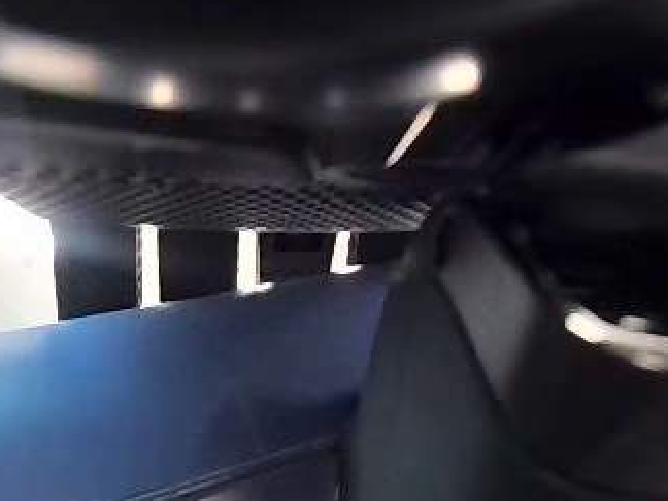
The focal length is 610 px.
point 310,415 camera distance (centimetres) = 7.4
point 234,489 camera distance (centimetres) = 6.7
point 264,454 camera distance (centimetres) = 6.9
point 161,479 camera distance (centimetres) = 6.5
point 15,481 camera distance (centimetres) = 6.2
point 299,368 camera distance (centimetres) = 7.9
